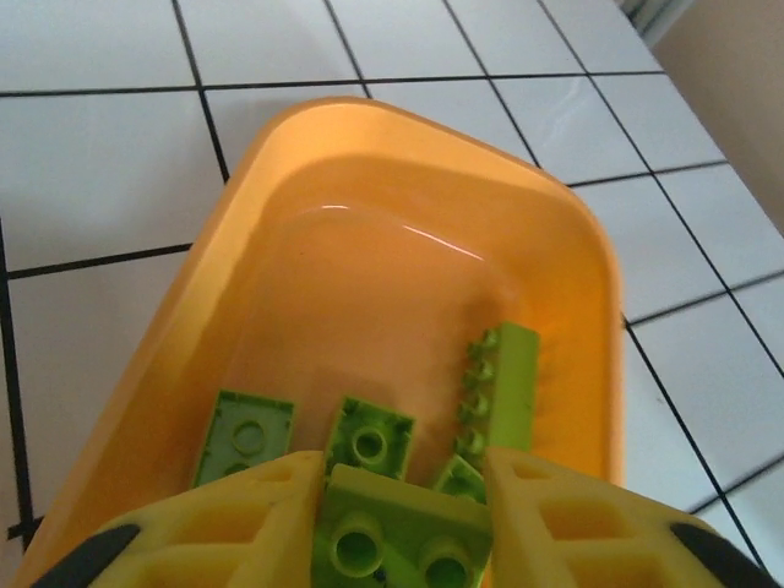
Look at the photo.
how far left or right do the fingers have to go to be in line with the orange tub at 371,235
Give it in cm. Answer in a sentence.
The lateral move that lines the hand up with the orange tub at 371,235 is 1.2 cm left.
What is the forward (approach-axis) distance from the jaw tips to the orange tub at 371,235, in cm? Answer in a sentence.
The approach depth from the fingertips to the orange tub at 371,235 is about 17.3 cm.
